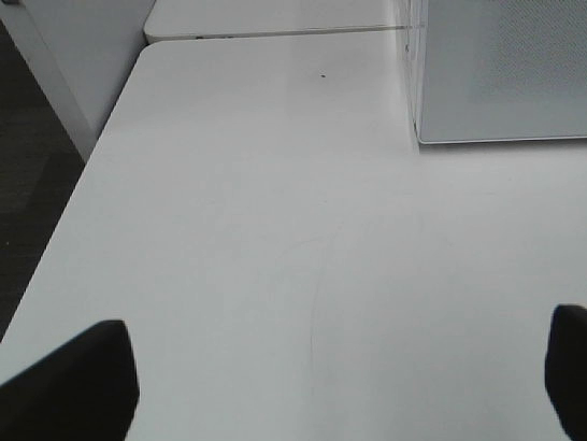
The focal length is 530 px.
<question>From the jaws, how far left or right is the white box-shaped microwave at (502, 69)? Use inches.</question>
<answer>5.6 in to the right</answer>
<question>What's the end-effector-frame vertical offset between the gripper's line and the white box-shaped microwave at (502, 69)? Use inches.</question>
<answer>1.7 in up</answer>
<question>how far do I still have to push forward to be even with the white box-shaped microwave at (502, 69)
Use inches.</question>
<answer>Approx. 14.8 in</answer>
